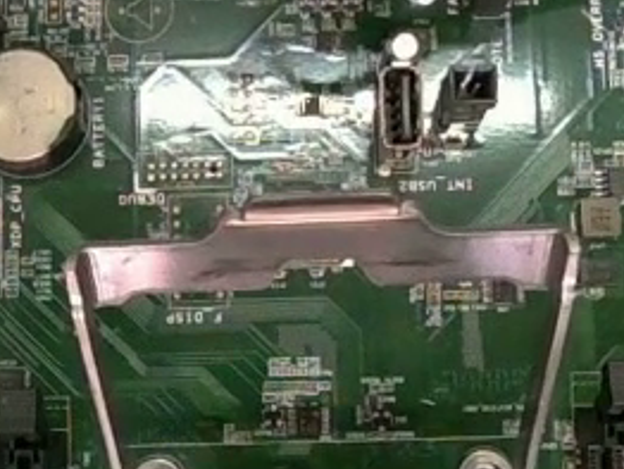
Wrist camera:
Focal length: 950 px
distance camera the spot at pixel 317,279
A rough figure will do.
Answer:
17 centimetres
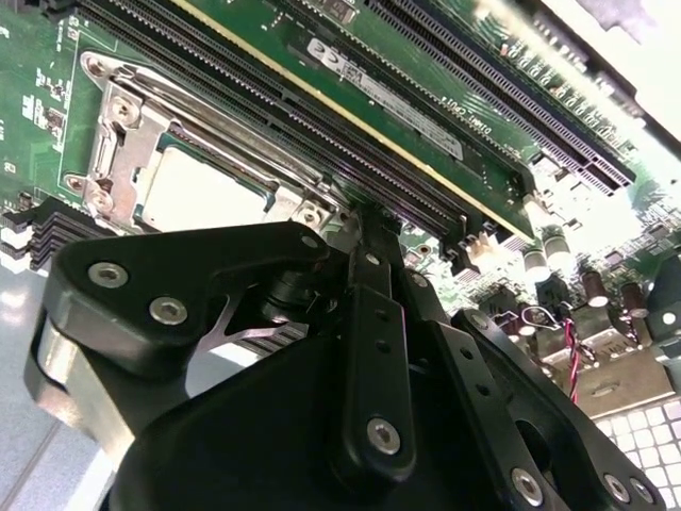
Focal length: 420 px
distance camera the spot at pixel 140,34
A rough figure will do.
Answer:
12 centimetres
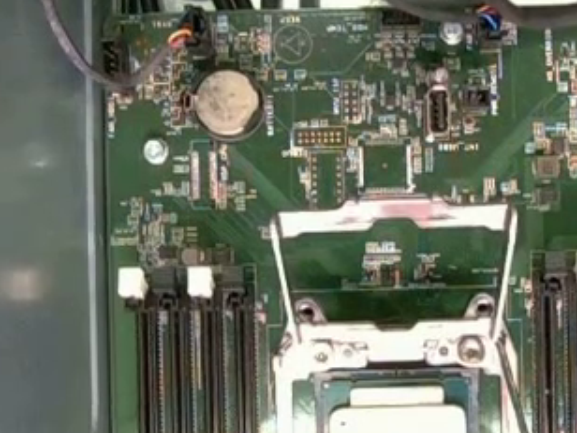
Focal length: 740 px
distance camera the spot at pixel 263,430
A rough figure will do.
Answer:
24 centimetres
